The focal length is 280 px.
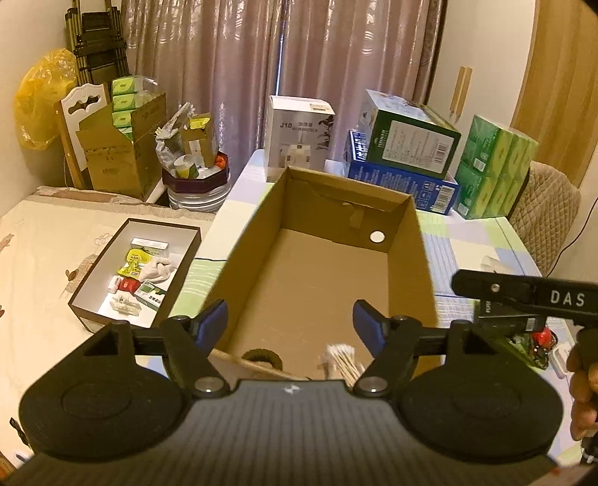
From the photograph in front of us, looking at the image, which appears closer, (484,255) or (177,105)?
(484,255)

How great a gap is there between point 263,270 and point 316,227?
0.424 feet

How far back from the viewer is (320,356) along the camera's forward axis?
0.329 m

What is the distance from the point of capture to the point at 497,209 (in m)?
0.652

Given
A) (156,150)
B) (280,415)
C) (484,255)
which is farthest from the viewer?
(156,150)

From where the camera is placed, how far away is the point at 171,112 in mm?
1494

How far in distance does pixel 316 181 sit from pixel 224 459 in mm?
429

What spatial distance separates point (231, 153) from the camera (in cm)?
164.4

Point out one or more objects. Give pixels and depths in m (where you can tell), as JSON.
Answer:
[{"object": "open brown cardboard box", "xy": [411, 239], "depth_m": 0.371}, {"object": "brown hair tie", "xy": [261, 356]}]

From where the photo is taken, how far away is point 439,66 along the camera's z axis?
1106 millimetres

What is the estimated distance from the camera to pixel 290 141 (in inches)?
22.76

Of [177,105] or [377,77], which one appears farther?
[177,105]

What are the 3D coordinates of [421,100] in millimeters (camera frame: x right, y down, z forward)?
(719, -755, 1292)

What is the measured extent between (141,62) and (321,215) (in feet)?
5.510

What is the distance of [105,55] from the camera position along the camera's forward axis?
1.112m

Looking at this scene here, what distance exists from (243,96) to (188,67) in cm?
38.8

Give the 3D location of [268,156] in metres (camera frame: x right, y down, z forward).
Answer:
(-0.051, -0.178, 0.597)

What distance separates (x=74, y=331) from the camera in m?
0.530
